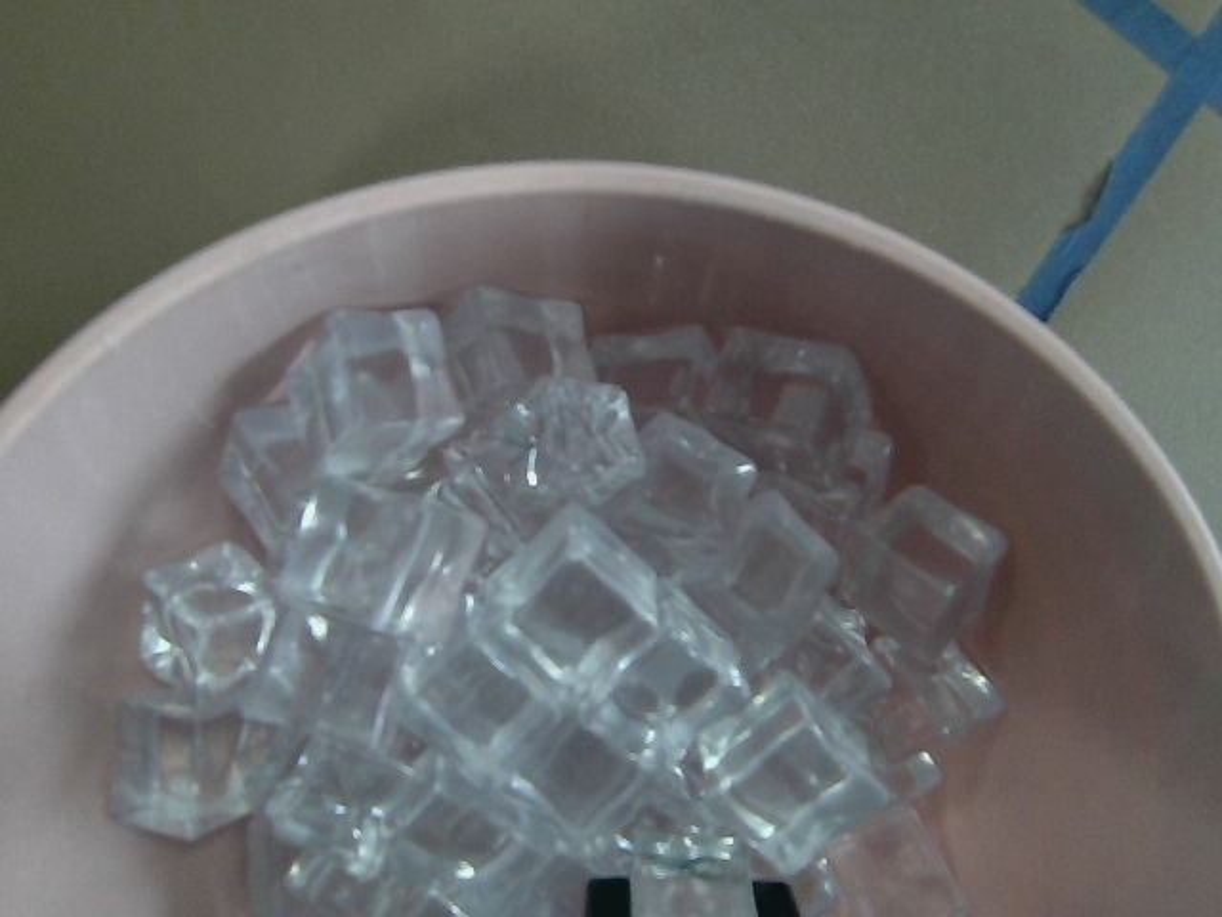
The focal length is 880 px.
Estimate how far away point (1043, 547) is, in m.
0.152
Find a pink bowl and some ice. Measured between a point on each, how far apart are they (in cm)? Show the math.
Pink bowl: at (1079, 807), depth ≈ 16.1 cm
Ice: at (923, 558), depth ≈ 17.0 cm
Difference in the image plane ≈ 5.1 cm
Depth difference = 17.0 - 16.1 = 0.9 cm
Total distance = sqrt(difference in the image plane^2 + depth difference^2) = sqrt(5.1^2 + 0.9^2) = 5.2 cm
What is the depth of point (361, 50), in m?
0.192
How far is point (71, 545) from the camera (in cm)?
13.8
